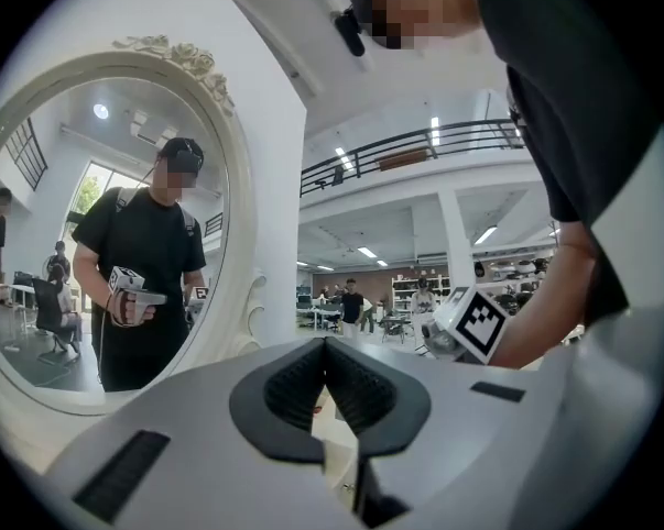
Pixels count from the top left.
What's the distance from my viewpoint to the spot at pixel (388, 357)? (Unit: cm)
7.9
What's the distance from my viewpoint to the spot at pixel (425, 217)? (Unit: cm)
272.6
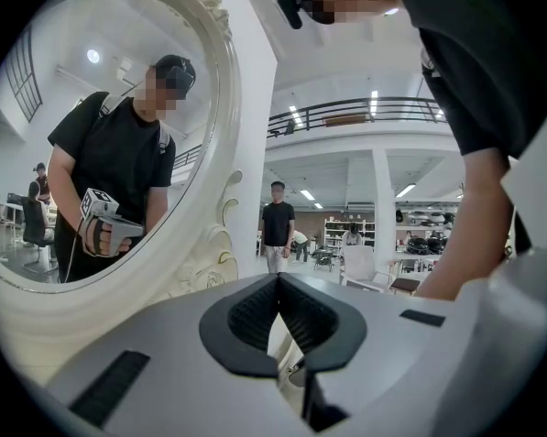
What's the distance from my viewpoint to the spot at pixel (322, 93)? (Unit: cm)
247.0
What's the distance from my viewpoint to the spot at pixel (188, 162)? (Unit: cm)
21.1
